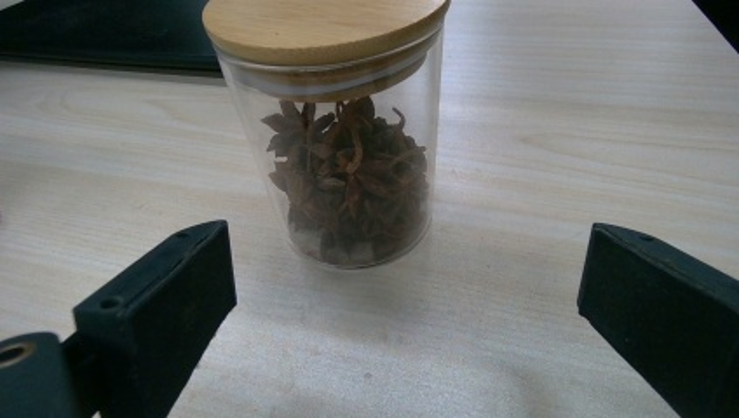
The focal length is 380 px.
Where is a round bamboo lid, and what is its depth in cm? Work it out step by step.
Pixel: (276, 32)
Edge pixels: (208, 33), (433, 33)
Apparent span = 433 - 208 = 225 px
Actual span ≈ 5.5 cm
Depth = focal length × actual span / apparent span = 380 × 5.5 / 225 = 9.3 cm
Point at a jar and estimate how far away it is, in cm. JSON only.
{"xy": [332, 61], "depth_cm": 8.5}
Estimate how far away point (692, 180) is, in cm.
16.2
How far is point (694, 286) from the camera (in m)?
0.063
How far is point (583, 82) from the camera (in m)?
0.221
